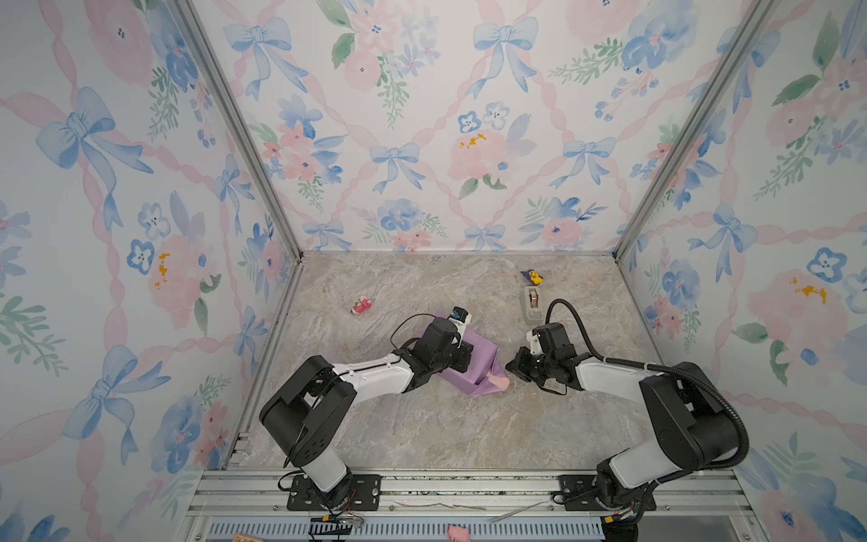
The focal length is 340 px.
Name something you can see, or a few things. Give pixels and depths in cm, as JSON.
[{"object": "red pink toy figure", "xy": [364, 304], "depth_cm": 106.6}, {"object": "yellow purple toy figure", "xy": [536, 279], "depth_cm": 114.5}]
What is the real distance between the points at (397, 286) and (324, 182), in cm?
40.2
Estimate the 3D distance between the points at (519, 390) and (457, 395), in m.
0.17
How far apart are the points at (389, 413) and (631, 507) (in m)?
0.59
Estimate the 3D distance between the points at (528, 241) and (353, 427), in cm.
86.2
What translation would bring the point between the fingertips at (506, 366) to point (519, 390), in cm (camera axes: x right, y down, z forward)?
3.0, 5.8, -2.9
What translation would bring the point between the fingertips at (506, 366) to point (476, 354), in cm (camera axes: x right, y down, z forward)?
-9.1, -4.3, -4.3
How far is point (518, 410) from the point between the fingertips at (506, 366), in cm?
12.0
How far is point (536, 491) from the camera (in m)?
0.77
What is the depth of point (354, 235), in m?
1.23
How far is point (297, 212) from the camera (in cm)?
114.7
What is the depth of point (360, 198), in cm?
110.9
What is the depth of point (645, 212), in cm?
110.9
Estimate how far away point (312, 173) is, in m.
1.04
